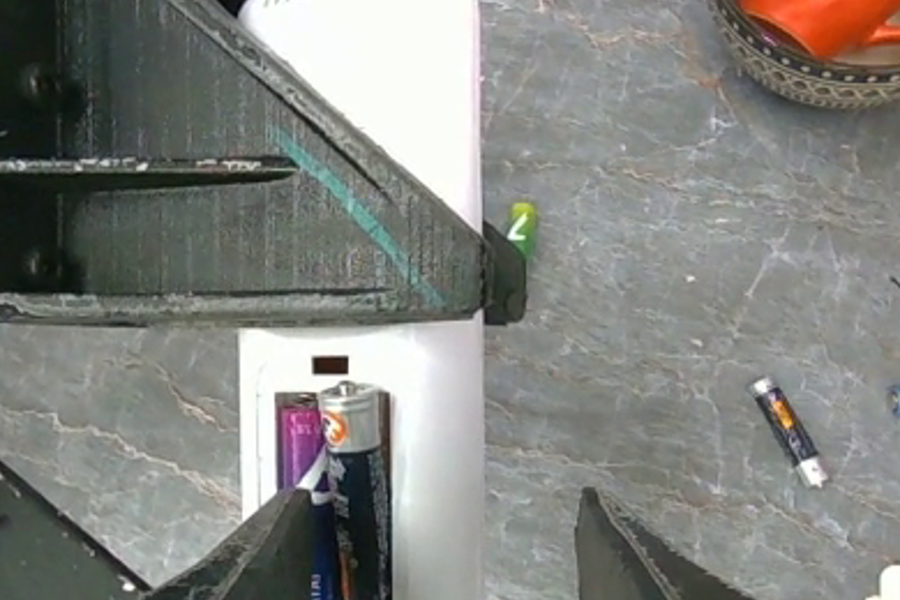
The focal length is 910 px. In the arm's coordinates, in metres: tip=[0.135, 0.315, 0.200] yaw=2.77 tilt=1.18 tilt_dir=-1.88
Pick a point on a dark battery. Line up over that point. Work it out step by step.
Dark battery: at (349, 407)
Going straight down, the gripper lands at: (445, 517)
Offset right in the picture ≈ -0.014 m
Offset up in the picture ≈ 0.017 m
Picture right, in the arm's axes = (cos(yaw), sin(yaw)) = (cos(2.77), sin(2.77)) = (-0.932, 0.363)
Picture up, in the arm's axes = (-sin(yaw), cos(yaw)) = (-0.363, -0.932)
Move = offset right × picture right + offset up × picture up = -0.014 × (-0.932, 0.363) + 0.017 × (-0.363, -0.932) = (0.007, -0.021) m
Target = tip + move = (0.135, 0.315) + (0.007, -0.021) = (0.142, 0.294) m
Distance to move = √(0.007² + (-0.021)²) = 0.022 m
Already lined up (within 0.02 m)? 0.022 ≥ 0.02, so no
